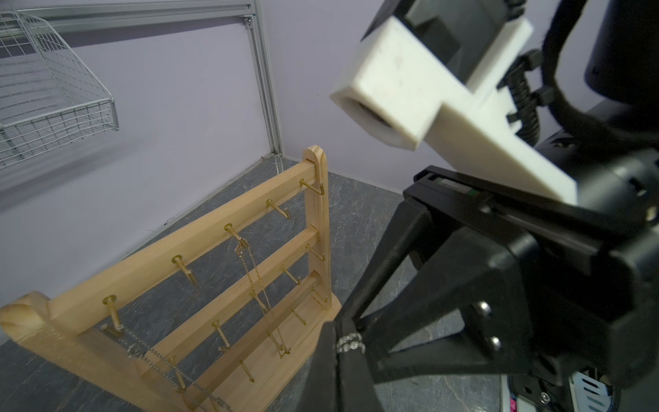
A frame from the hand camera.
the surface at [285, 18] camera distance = 62.2cm
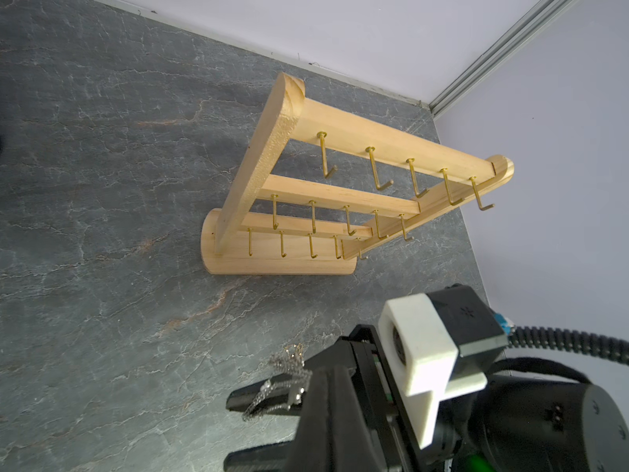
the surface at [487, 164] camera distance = 24.6cm
